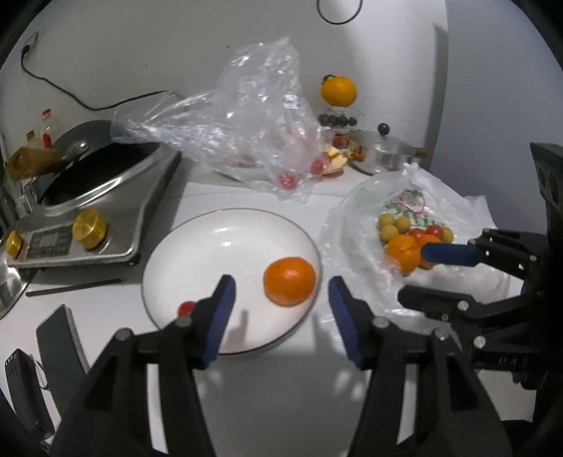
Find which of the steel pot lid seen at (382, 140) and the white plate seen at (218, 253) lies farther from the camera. the steel pot lid
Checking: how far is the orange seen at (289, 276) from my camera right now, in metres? 0.171 metres
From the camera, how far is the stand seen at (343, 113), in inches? 20.2 inches
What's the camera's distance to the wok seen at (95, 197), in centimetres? 20.5 centimetres
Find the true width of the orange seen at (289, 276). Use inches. 1.9 inches
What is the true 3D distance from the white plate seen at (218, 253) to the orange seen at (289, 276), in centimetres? 10.7 centimetres
